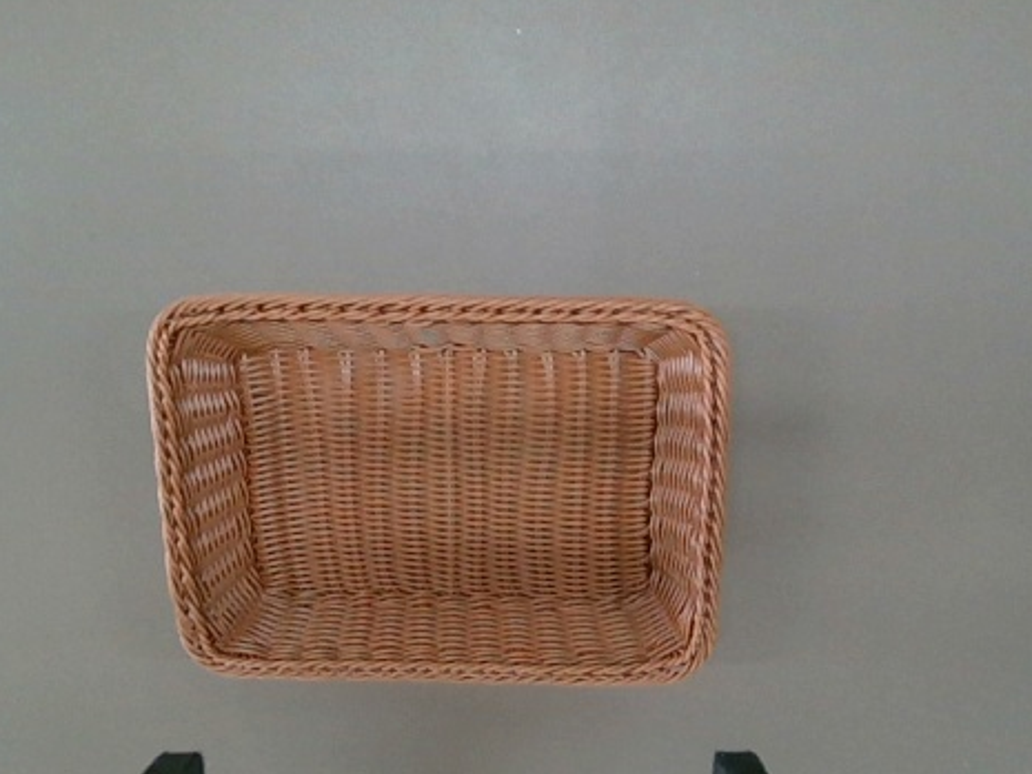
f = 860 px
Quick question, how long is the brown basket at x=416, y=486 (inches)? A rough figure will do. Use a full sentence.
At its longest, the brown basket at x=416, y=486 measures roughly 13 inches.
The brown basket at x=416, y=486 width (inches)? A rough figure will do. Use a full sentence.
The real width of the brown basket at x=416, y=486 is roughly 9 inches.
What's the depth of the brown basket at x=416, y=486 in this frame (inches)? A rough figure will do. Use a full sentence.
The distance between the camera and the brown basket at x=416, y=486 comes out to 23 inches.
